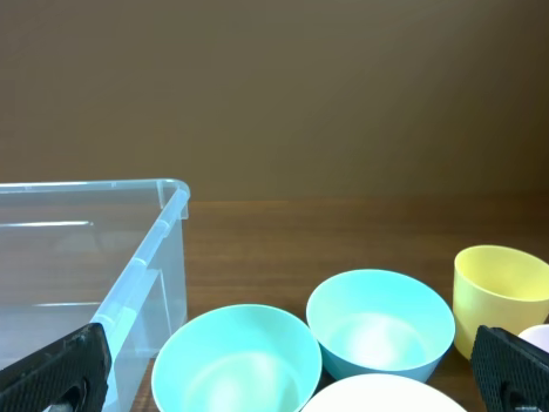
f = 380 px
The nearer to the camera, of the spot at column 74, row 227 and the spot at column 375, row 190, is the spot at column 74, row 227.
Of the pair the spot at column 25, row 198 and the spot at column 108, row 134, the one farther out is the spot at column 108, row 134.
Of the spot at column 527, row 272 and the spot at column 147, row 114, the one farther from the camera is the spot at column 147, row 114.
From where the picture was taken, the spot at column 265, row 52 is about fifty-four centimetres away.
